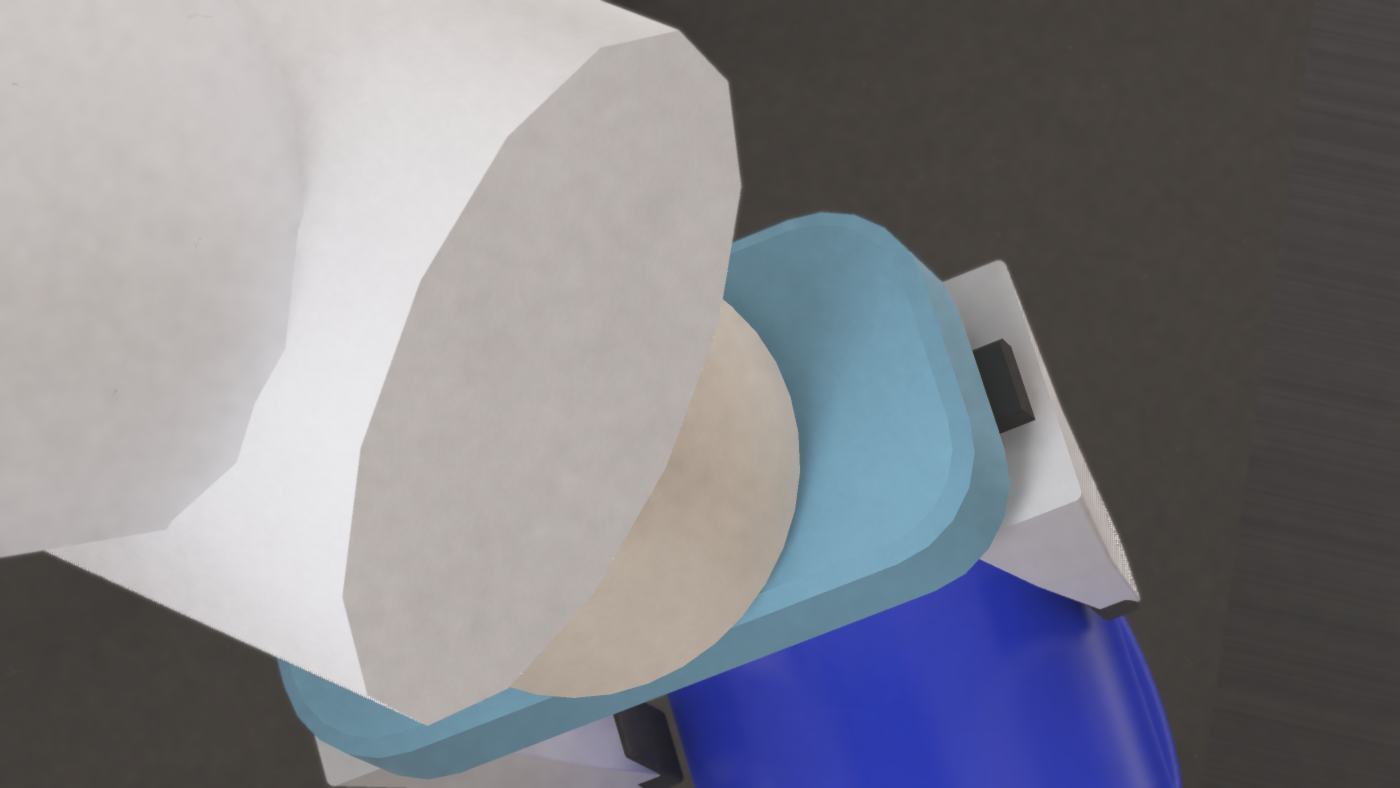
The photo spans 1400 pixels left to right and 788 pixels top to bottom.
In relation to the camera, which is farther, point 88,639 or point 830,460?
point 88,639

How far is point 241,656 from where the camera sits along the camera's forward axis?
2.31 m

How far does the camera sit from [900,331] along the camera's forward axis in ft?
2.18

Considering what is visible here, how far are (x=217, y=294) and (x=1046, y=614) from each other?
0.32m

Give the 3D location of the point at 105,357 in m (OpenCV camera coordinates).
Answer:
(-0.060, -0.004, 0.470)

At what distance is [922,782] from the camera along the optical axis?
2.529ft

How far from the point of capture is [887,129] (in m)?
2.66

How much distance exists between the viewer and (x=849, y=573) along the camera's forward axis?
2.167 feet

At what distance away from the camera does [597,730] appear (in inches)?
30.72

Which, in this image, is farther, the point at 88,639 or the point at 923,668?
the point at 88,639

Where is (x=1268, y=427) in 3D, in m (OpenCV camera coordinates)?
(0.244, 0.014, 1.994)

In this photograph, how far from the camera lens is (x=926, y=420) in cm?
66.1

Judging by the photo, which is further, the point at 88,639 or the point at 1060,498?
the point at 88,639

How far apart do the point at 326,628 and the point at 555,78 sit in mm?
67

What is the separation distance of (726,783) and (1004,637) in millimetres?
55

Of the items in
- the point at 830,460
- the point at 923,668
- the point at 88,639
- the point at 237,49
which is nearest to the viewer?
the point at 237,49

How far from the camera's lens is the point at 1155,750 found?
79.8 centimetres

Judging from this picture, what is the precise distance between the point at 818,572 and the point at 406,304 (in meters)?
0.17

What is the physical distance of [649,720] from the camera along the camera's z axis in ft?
2.65

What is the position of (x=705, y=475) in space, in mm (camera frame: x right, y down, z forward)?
(1, 11, 626)

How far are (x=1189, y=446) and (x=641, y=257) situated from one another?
6.320 ft

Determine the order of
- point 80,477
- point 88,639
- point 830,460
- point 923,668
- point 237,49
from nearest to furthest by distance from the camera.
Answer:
point 80,477
point 237,49
point 830,460
point 923,668
point 88,639

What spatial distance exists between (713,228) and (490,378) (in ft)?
0.17
